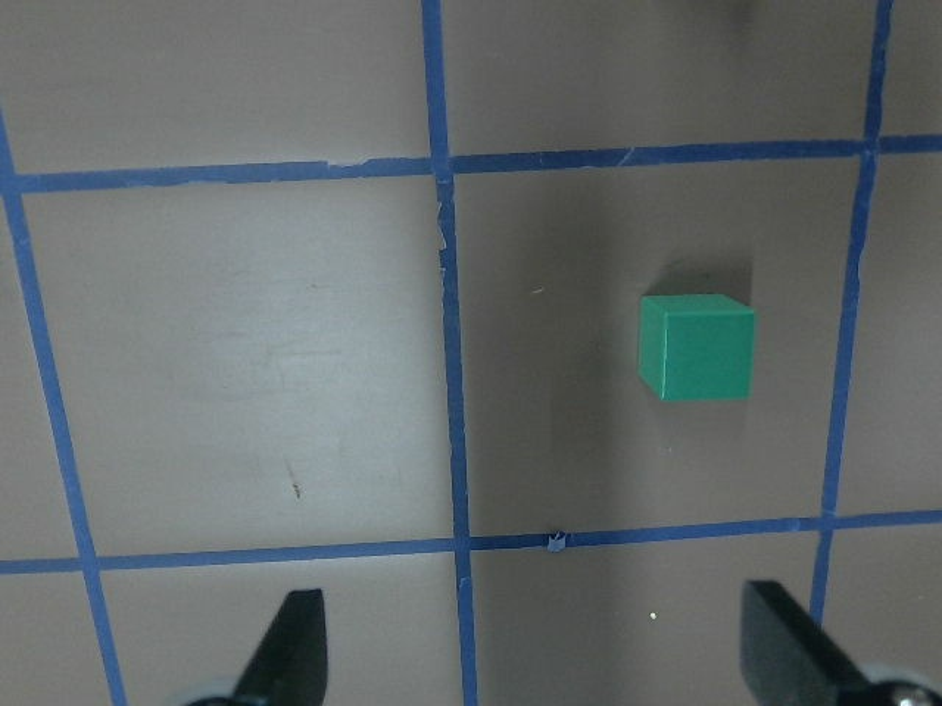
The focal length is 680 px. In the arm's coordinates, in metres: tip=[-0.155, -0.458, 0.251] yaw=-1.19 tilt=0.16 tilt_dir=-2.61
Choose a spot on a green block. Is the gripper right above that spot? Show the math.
Green block: pixel (696, 346)
Spot straight below the gripper: (484, 336)
Error right in the image ≈ 0.114 m
Error up in the image ≈ 0.003 m
Image right, in the arm's axes = (cos(yaw), sin(yaw)) = (cos(-1.19), sin(-1.19)) = (0.372, -0.928)
Image up, in the arm's axes = (-sin(yaw), cos(yaw)) = (0.928, 0.372)
Move = error right × image right + error up × image up = 0.114 × (0.372, -0.928) + 0.003 × (0.928, 0.372) = (0.045, -0.105) m
New position = tip + move = (-0.155, -0.458) + (0.045, -0.105) = (-0.110, -0.563) m
Distance to move = √(0.045² + (-0.105)²) = 0.114 m
Lined up (within 0.02 m)? 0.114 ≥ 0.02, so no
